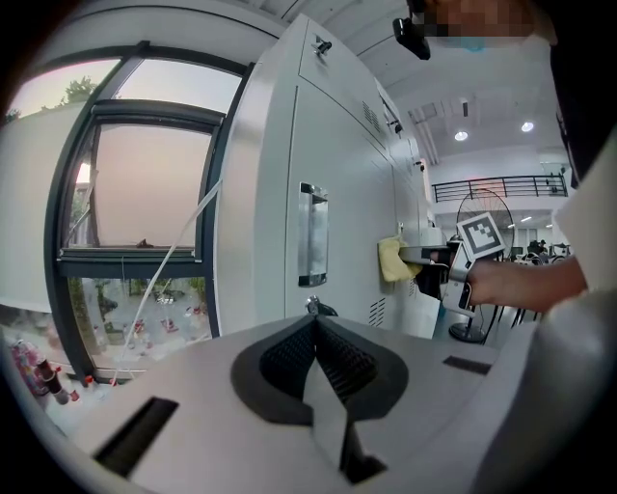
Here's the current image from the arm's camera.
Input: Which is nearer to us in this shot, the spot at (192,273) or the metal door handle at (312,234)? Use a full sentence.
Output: Of the spot at (192,273) and the metal door handle at (312,234), the camera is closer to the metal door handle at (312,234).
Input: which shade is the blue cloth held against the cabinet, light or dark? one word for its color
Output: Yellow
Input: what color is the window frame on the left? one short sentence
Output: The window frame is dark grey, close to black.
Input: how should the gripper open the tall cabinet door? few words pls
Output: Hook the metal handle, pull gently
